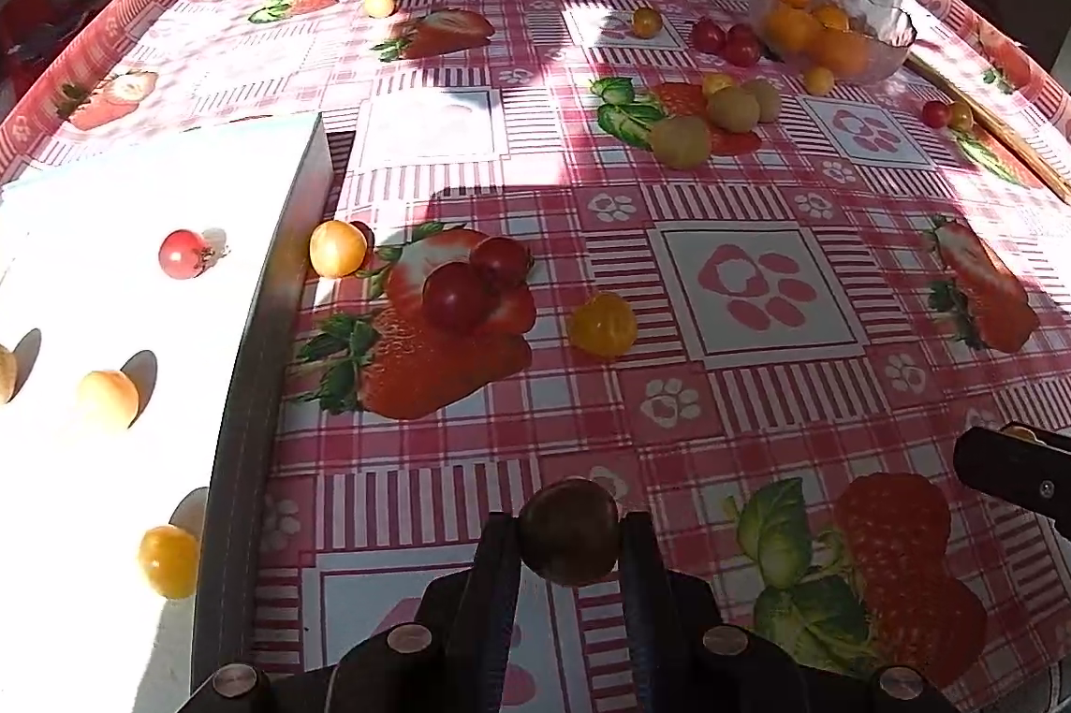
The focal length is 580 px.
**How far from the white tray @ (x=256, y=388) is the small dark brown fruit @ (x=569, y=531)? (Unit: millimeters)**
103

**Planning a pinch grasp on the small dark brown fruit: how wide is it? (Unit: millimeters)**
19

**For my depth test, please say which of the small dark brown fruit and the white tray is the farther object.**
white tray

